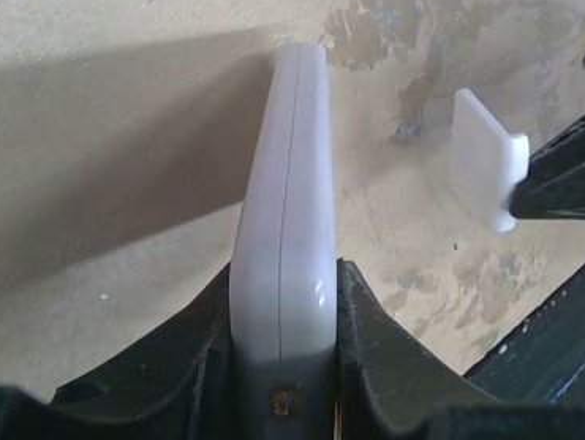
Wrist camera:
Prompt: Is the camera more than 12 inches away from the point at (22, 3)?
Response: No.

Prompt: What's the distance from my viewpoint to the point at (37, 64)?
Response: 6 inches.

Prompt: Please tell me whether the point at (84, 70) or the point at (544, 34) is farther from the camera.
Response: The point at (544, 34).

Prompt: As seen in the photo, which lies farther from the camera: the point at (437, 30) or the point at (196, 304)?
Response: The point at (437, 30).

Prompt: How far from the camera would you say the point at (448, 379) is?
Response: 3 inches.

